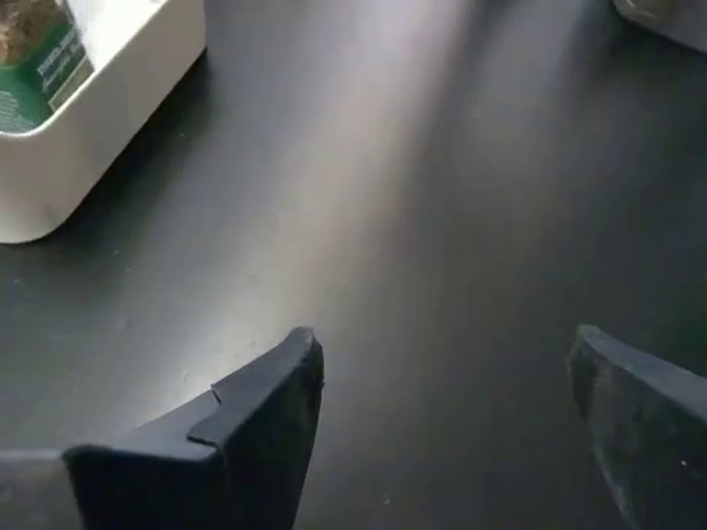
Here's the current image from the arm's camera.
Can you see whether the spot at pixel (x=326, y=39) or the spot at pixel (x=28, y=305) is farther from the camera?
the spot at pixel (x=326, y=39)
Estimate depth: the spot at pixel (x=41, y=50). [metres] No need to be exact.
0.21 metres, roughly.
Estimate depth: the spot at pixel (x=575, y=245). [metres] No need to be exact.
The spot at pixel (x=575, y=245) sits about 0.29 metres away.
Length of the straight line joining the spot at pixel (x=28, y=305) and the spot at pixel (x=326, y=39)? [metres] No need to be exact.
Estimated: 0.24 metres.
I want to know how far the spot at pixel (x=255, y=454) is from the camera. [metres] No need to be exact.
Somewhere near 0.07 metres.
